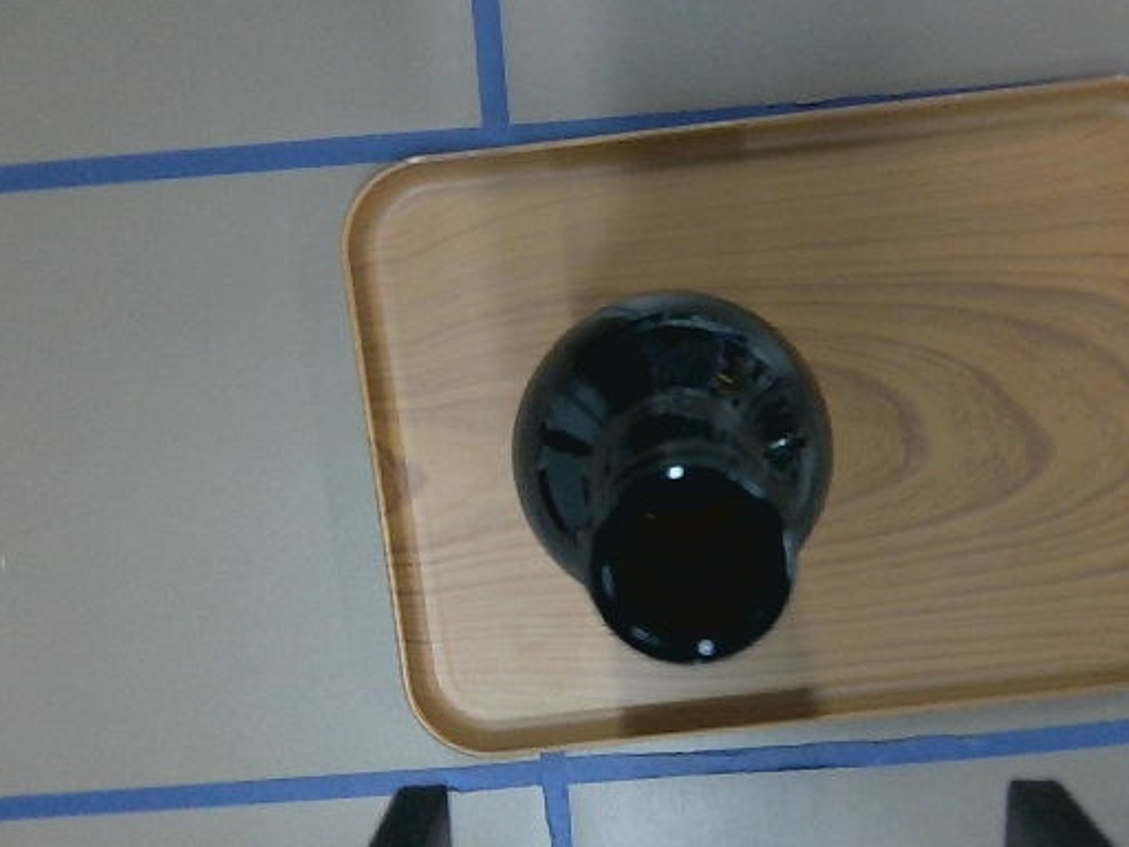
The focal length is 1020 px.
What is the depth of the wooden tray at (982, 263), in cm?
38.4
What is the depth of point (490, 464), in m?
0.38
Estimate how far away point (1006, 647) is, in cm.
39.1
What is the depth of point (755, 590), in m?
0.17
